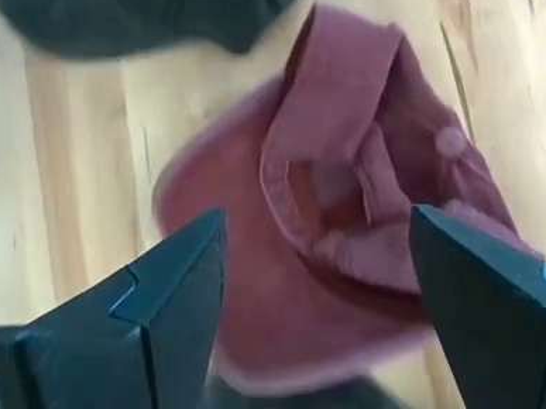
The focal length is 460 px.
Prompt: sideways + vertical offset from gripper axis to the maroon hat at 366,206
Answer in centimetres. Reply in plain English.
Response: Move the gripper 3.6 cm to the right and 6.6 cm down.

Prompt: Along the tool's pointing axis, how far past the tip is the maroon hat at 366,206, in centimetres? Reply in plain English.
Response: Looks like 14.3 cm.

